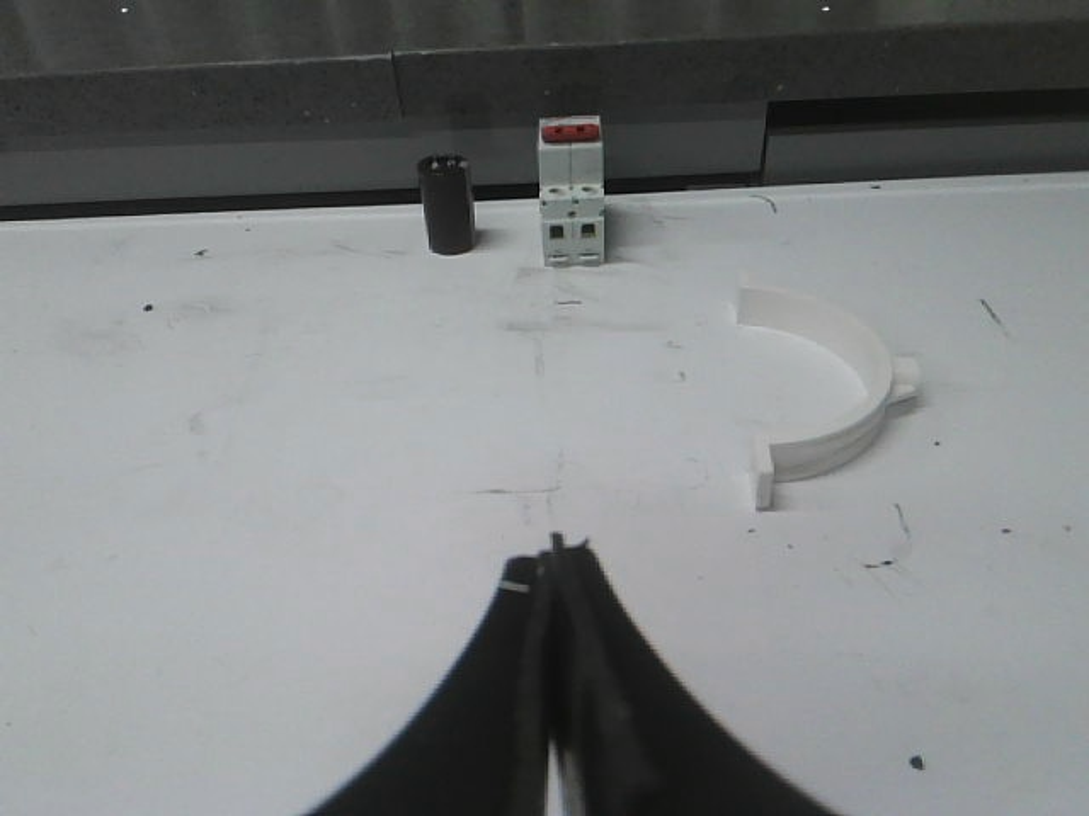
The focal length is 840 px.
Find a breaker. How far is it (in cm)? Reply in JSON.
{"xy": [569, 140], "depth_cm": 45.2}
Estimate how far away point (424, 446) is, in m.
0.363
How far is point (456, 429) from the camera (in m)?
0.370
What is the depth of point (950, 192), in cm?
52.4
